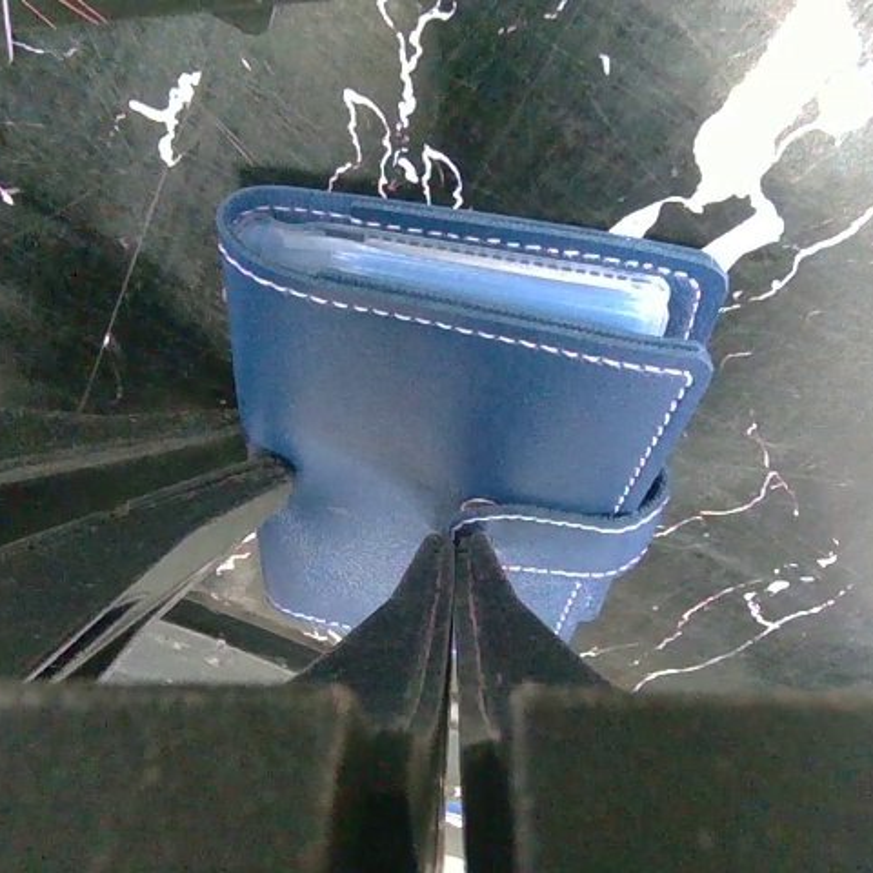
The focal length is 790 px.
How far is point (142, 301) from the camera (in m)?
0.14
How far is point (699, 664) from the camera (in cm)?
21.2
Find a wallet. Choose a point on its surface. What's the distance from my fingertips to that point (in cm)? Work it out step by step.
Where the fingertips would meet: at (455, 546), depth ≈ 14.9 cm
Wallet: at (471, 359), depth ≈ 12.3 cm
Ahead = object depth - fingertip depth = 12.3 - 14.9 = -2.6 cm
Right of the fingertips ≈ 0.3 cm
Down from the fingertips ≈ -3.2 cm
Distance = sqrt(ahead^2 + right^2 + down^2) = sqrt((-2.6)^2 + 0.3^2 + (-3.2)^2) = 4.1 cm
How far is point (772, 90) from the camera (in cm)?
10.0
